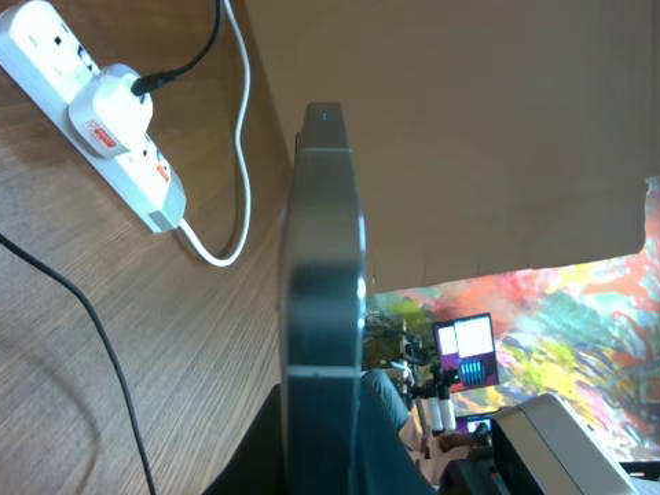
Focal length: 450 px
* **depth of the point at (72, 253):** 32.8 centimeters.
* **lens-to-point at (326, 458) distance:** 6.0 centimeters.
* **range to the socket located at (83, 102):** 30.9 centimeters.
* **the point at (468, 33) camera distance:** 76.5 centimeters.
